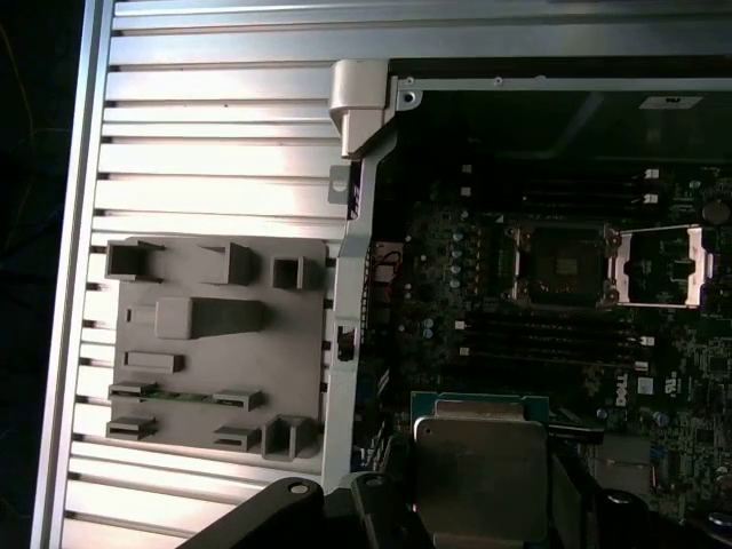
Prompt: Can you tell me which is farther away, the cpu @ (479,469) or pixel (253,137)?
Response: pixel (253,137)

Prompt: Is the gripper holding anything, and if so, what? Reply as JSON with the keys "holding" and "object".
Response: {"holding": true, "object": "cpu"}

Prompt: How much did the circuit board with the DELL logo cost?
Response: Can't tell from the photo

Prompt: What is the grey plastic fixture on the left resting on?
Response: A silver, slatted metal surface

